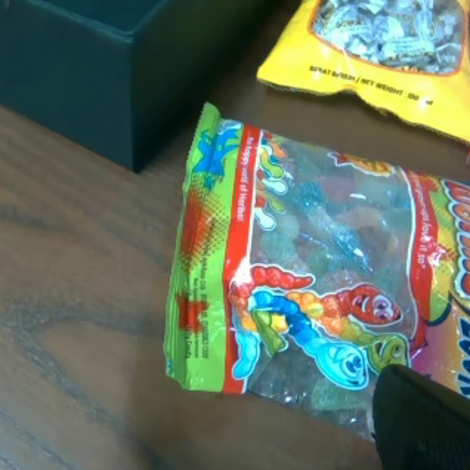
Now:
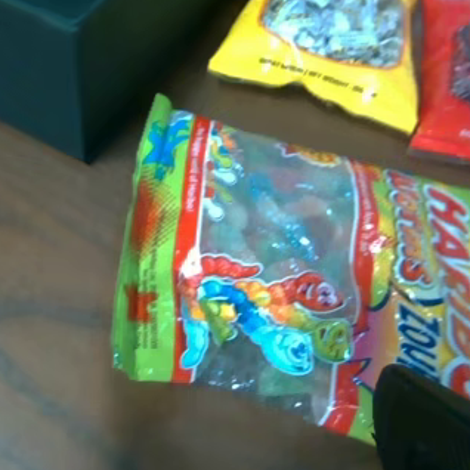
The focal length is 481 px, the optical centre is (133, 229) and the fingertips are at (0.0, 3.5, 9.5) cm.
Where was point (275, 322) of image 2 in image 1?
[328, 335]
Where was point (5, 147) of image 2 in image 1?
[55, 155]
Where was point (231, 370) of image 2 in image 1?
[282, 382]
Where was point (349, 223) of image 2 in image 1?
[406, 234]
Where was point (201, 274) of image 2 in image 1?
[252, 284]
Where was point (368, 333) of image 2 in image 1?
[427, 348]
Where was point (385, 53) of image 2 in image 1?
[441, 60]
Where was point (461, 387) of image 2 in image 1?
out of view
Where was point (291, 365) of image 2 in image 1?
[346, 379]
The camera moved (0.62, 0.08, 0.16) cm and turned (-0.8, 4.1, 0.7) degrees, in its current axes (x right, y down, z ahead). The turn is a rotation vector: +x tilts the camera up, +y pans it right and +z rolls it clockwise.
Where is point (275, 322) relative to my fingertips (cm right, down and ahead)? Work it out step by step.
Same point in image 1: (328, 335)
Lens distortion: small
Corrected for the turn = (328, 335) rotated by (0.8, -4.1, -0.7) degrees = (290, 323)
Disparity in x = 290 - 275 = 15 px
Pixels from centre = 290 - 133 = 157 px
Depth = (focal length * move right - pixels from centre * move ahead) / disparity = (481 * 0.62 - 157 * 0.16) / 15 = (298.22 - 25.12) / 15 = 273.1 / 15 = 18.2 cm
Right of the camera = (x - centre x) * depth / focal length = (275 - 133) * 18.2 / 481 = 5.4 cm
Down from the camera = (y - centre y) * depth / focal length = (322 - 229) * 18.2 / 481 = 3.5 cm
From the fingertips = (right, down, depth) - fingertips = (5.4, 3.5, 18.2) - (0.0, 3.5, 9.5) = (5.4, 0.0, 8.7) cm
Between the fingers? no
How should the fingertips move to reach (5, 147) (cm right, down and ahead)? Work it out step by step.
Same point in image 1: (55, 155)
Lens distortion: small
Corrected for the turn = (55, 155) rotated by (0.8, -4.1, -0.7) degrees = (18, 148)
Disparity in x = 18 - 5 = 13 px
Pixels from centre = 18 - 133 = -115 px
Depth = (focal length * move right - pixels from centre * move ahead) / disparity = (481 * 0.62 - (-115) * 0.16) / 13 = (298.22 - (-18.4)) / 13 = 316.62 / 13 = 24.4 cm
Right of the camera = (x - centre x) * depth / focal length = (5 - 133) * 24.4 / 481 = -6.5 cm
Down from the camera = (y - centre y) * depth / focal length = (147 - 229) * 24.4 / 481 = -4.2 cm
From the fingertips = (right, down, depth) - fingertips = (-6.5, -4.2, 24.4) - (0.0, 3.5, 9.5) = (-6.5, -7.7, 14.9) cm
Between the fingers? no
